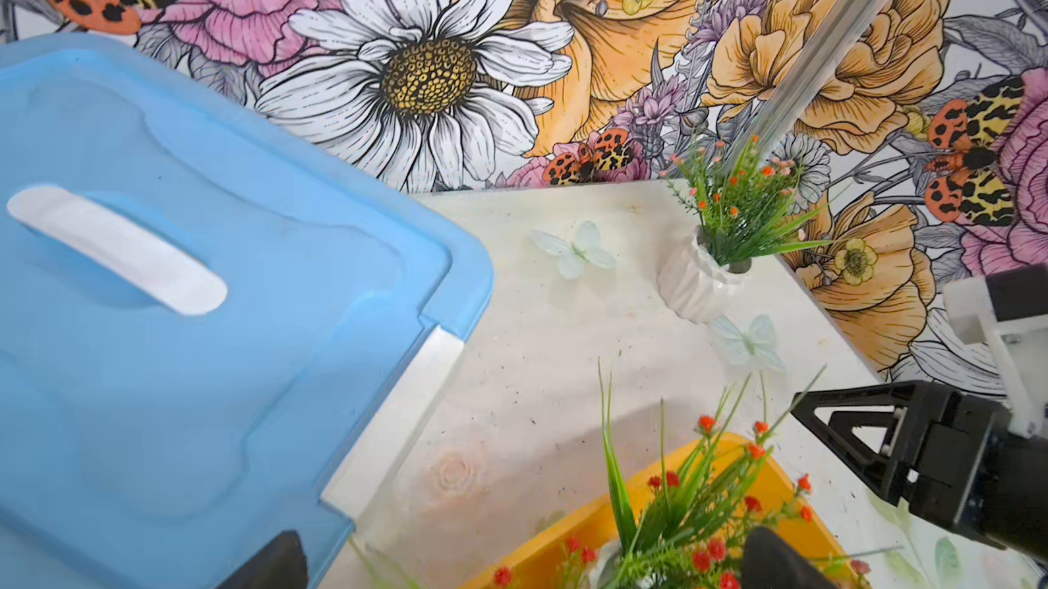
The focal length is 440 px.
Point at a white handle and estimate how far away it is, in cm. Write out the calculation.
Position in the image: (57, 213)
Endpoints: (22, 190), (220, 304)
Span in the image = sqrt((220 - 22)**2 + (304 - 190)**2) = 228 px
Actual span ~ 11.5 cm
Distance from the camera = focal length * actual span / span in the image = 440 * 11.5 / 228 = 22.2 cm
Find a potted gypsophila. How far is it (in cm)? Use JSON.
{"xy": [738, 191], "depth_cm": 48.3}
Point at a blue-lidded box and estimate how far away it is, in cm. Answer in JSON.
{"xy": [189, 405], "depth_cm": 18.7}
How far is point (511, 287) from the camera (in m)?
0.514
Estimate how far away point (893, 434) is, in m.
0.273
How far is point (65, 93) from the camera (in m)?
0.263
